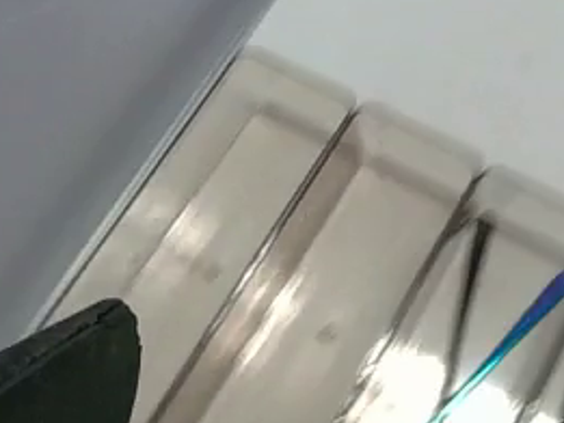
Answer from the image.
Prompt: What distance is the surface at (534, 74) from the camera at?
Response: 0.525 meters

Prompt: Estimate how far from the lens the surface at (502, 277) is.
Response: 0.479 meters

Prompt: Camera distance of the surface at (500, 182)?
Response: 0.500 meters

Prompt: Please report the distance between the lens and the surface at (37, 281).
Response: 0.537 meters

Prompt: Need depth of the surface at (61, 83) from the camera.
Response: 0.479 meters

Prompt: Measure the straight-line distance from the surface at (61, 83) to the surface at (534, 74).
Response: 0.282 meters

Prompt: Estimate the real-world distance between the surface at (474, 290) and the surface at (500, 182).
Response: 0.070 meters

